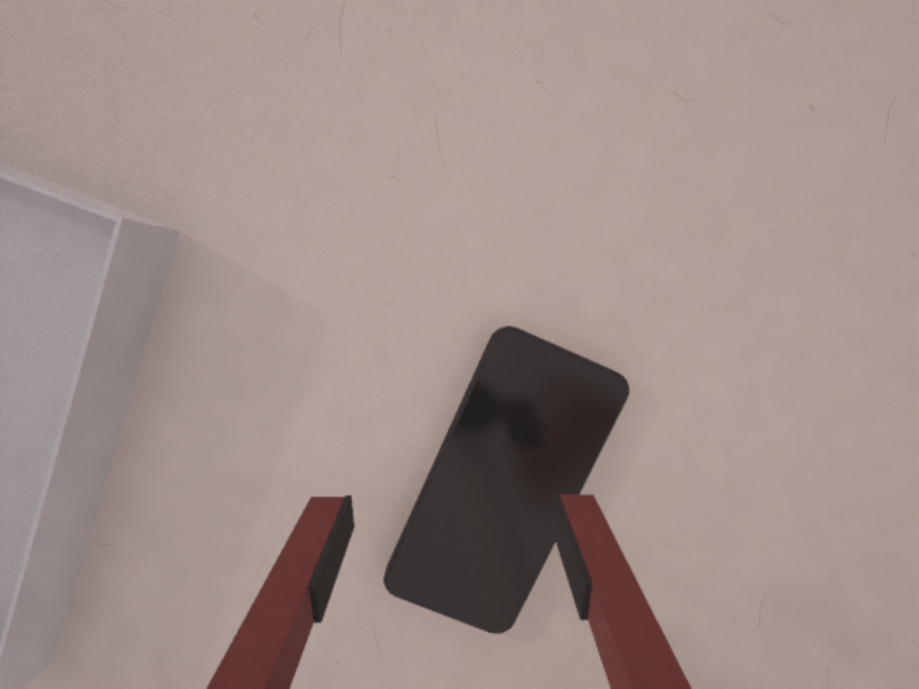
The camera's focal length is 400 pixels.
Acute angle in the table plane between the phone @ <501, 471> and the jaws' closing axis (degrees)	66 deg
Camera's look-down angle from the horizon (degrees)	82 deg
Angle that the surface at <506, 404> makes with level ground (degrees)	0 deg
